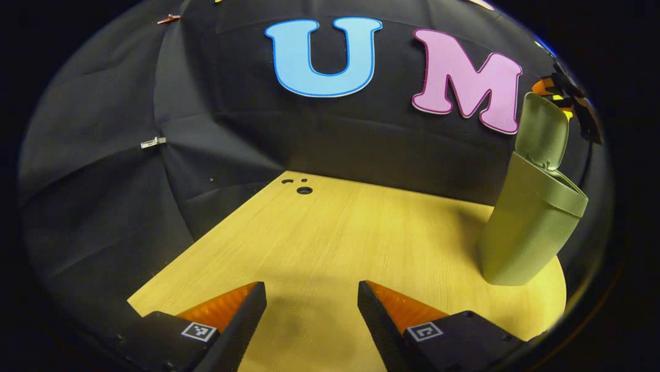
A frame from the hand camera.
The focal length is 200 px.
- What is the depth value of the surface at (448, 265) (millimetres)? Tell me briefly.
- In this image, the depth of the surface at (448, 265) is roughly 366 millimeters.
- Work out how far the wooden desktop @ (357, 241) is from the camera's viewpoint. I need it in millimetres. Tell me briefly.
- Relative to the camera, the wooden desktop @ (357, 241) sits at a depth of 442 millimeters.
